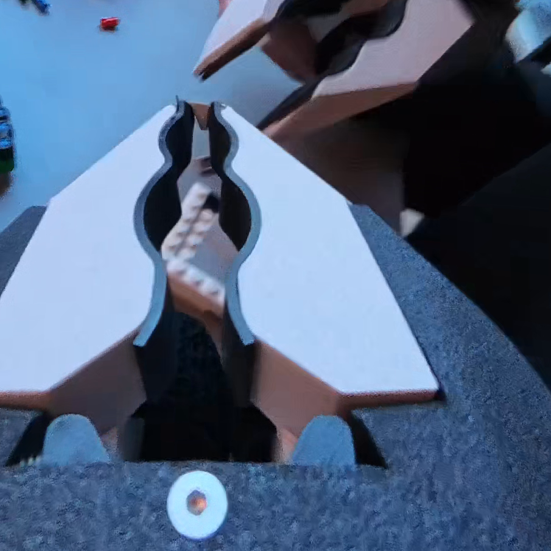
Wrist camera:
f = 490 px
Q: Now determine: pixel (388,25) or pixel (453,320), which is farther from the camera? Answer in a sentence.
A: Pixel (388,25) is further away.
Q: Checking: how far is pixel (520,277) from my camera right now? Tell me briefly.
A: Estimated at 0.251 meters.
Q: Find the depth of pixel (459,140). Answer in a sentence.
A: That's 0.332 meters.
